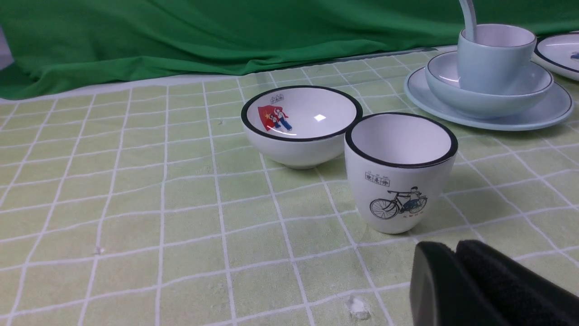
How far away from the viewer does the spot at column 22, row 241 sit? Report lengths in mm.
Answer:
319 millimeters
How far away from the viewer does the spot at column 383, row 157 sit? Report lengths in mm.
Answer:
321 millimeters
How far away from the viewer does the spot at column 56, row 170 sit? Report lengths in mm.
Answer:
397 millimeters
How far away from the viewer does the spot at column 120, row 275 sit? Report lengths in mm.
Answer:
288 millimeters
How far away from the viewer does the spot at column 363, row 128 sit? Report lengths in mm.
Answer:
309 millimeters
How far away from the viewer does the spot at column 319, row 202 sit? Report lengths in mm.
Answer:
345 millimeters
